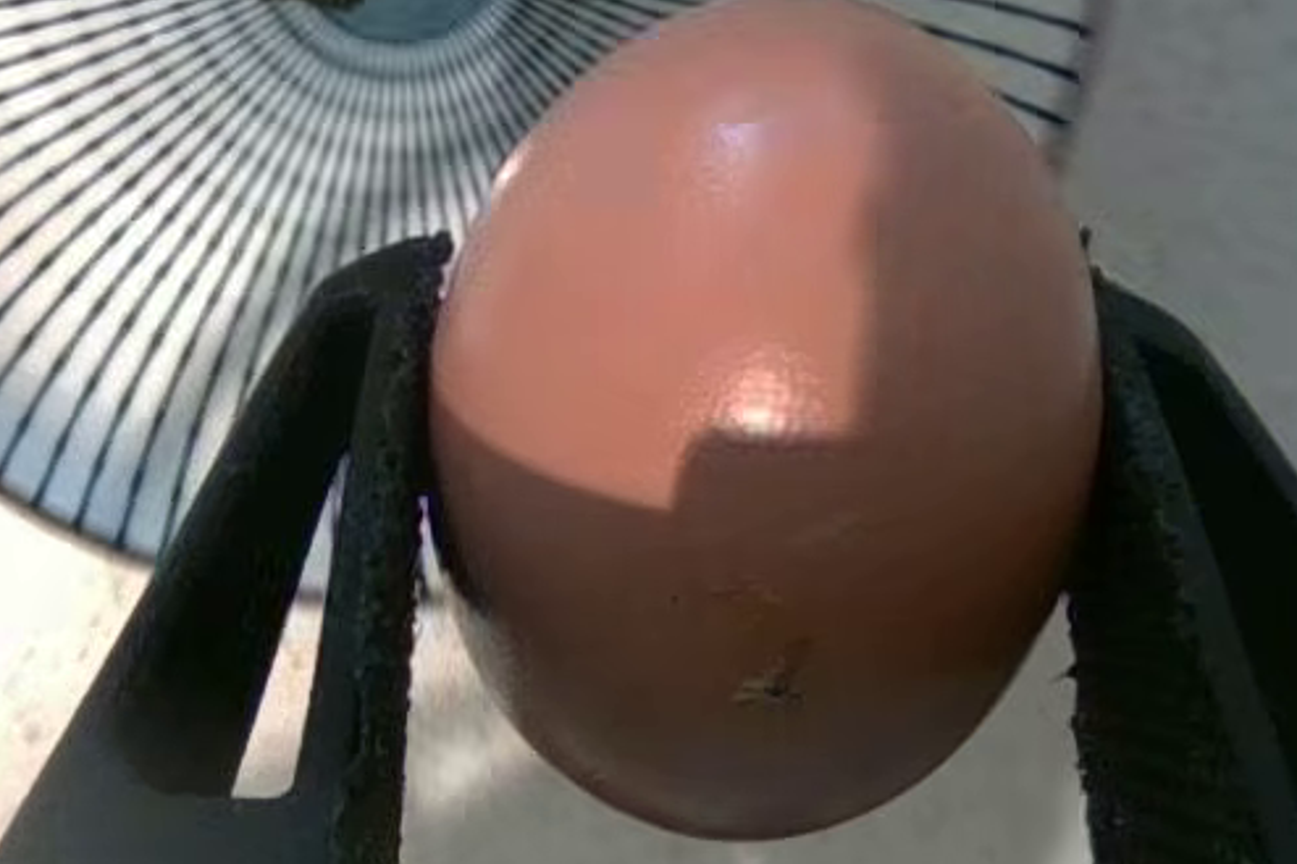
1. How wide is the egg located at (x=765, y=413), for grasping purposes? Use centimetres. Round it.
Approximately 4 centimetres
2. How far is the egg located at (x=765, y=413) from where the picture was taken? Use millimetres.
Approximately 91 millimetres
